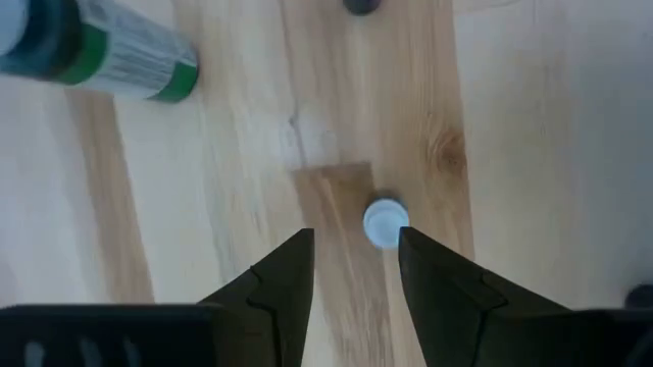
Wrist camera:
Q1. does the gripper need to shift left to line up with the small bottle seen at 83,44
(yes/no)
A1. yes

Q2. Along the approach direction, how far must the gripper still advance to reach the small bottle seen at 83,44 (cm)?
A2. 1.4

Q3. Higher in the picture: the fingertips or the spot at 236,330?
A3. the fingertips

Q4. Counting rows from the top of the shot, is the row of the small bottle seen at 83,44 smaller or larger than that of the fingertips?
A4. smaller

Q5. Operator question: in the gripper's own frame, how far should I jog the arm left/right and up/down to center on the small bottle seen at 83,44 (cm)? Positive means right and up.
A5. -8.7, 6.2

